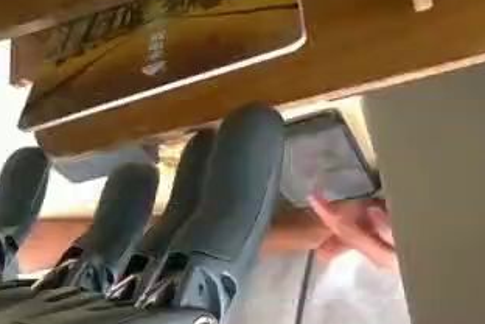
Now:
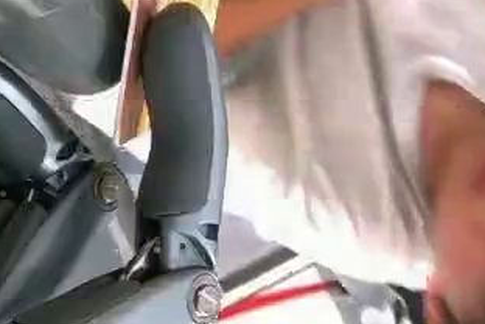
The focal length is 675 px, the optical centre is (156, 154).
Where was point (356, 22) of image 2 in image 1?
[303, 291]
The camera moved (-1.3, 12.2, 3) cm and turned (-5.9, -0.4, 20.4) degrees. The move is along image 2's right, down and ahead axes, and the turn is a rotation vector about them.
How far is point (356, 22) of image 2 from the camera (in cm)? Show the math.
In image 1: (303, 291)
Lens distortion: small
Without the rotation = (303, 291) rotated by (5.9, 0.4, -20.4) degrees = (332, 162)
Shift in y = 162 - 22 = 140 px
Pixels from centre = 162 - 154 = 8 px
Depth = (focal length * move down - pixels from centre * move ahead) / shift = (675 * 12.2 - 8 * 3) / 140 = (8235 - 24) / 140 = 8211 / 140 = 58.6 cm
